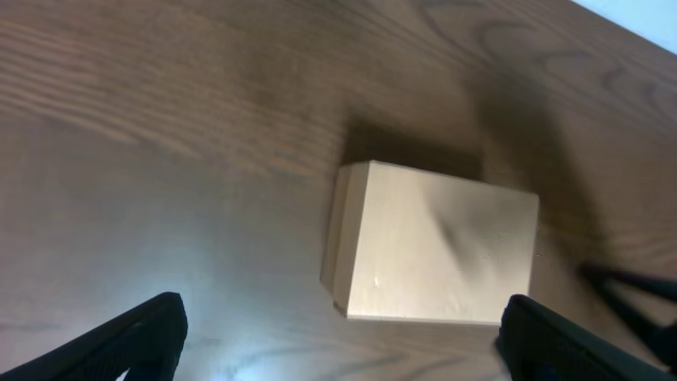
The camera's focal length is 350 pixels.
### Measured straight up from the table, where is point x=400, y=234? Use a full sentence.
Point x=400, y=234 is 10.2 centimeters above the table.

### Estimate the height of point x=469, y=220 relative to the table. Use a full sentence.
Measured up from the table, point x=469, y=220 is at 10.2 centimeters.

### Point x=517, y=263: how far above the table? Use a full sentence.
Point x=517, y=263 is 10.3 centimeters above the table.

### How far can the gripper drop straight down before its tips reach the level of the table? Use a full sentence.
To bring its tips level with the table, the hand must descend 28.7 centimeters.

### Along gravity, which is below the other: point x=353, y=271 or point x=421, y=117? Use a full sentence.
Of point x=353, y=271 and point x=421, y=117, point x=421, y=117 is lower.

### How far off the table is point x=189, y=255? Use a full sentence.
Relative to the table, the height of point x=189, y=255 is 0.0 centimeters.

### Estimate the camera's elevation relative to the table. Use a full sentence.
The lens's height over the table is 37.8 centimeters.

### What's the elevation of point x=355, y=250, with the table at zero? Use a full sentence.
Measured up from the table, point x=355, y=250 is at 10.1 centimeters.

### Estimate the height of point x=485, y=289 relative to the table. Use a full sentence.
Relative to the table, the height of point x=485, y=289 is 10.2 centimeters.

